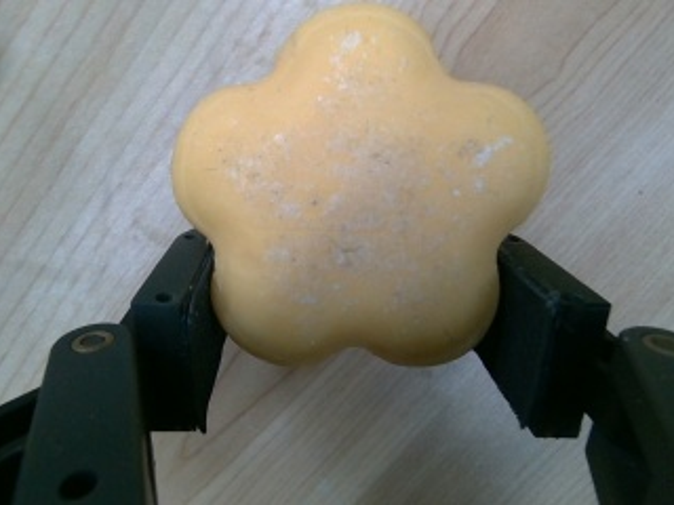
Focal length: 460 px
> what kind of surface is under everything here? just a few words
a light wood-grain surface
> The orange flower-shaped soap at pixel x=361, y=188 — depth? Tell me briefly.
It's roughly 3 in from the lens.
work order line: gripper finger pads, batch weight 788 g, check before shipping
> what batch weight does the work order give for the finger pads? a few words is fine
788 g
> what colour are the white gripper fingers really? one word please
black
> Straight-line distance, the spot at x=302, y=466 to the orange flower-shaped soap at pixel x=361, y=188? Tell me briefly.
About 4 in apart.
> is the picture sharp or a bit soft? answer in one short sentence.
it's a bit soft and grainy, but everything is easy to make out.
